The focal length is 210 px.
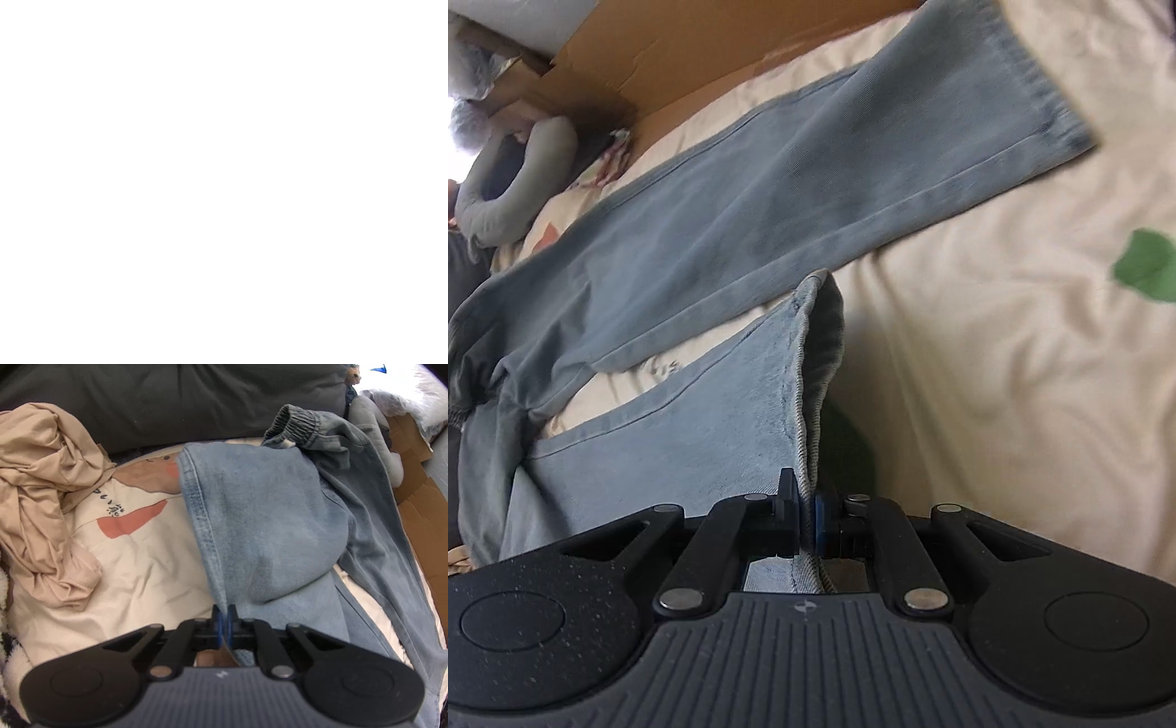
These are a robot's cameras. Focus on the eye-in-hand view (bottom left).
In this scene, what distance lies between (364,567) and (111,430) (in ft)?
1.49

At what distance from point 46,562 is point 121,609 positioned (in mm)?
94

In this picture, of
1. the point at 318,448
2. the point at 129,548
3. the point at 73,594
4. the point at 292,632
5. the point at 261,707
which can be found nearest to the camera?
the point at 261,707

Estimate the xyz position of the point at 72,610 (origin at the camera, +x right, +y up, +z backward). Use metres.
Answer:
(-0.148, -0.045, -0.160)

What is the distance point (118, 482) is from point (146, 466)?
50mm

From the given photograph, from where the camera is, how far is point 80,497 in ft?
0.67

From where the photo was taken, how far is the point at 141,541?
0.23m

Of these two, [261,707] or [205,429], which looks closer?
[261,707]

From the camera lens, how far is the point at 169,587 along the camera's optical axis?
216mm

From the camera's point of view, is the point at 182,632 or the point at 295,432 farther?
the point at 295,432

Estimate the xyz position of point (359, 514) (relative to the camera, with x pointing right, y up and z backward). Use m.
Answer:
(0.223, 0.083, -0.282)

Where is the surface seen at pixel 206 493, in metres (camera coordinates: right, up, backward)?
(-0.012, 0.048, -0.136)

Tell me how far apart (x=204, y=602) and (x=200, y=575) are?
1.25 inches

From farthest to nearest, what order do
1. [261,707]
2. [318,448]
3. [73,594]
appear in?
[318,448] > [73,594] > [261,707]

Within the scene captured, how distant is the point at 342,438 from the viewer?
25.3 cm

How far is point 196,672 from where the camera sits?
0.199 feet

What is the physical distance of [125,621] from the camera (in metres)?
0.18

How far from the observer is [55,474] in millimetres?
150

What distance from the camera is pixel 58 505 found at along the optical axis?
0.16 metres

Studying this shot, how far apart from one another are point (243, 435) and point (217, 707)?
1.365 feet

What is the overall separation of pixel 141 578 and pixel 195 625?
0.422 ft

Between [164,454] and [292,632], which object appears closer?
[292,632]

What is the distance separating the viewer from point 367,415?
0.32m
